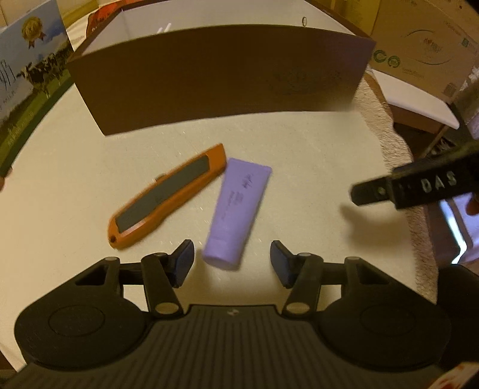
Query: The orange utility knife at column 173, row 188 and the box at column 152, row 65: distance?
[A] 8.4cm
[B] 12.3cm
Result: [B] 12.3cm
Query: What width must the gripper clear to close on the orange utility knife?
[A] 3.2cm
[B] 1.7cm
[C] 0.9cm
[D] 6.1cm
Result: [A] 3.2cm
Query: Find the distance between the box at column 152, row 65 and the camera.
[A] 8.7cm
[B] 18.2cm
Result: [B] 18.2cm
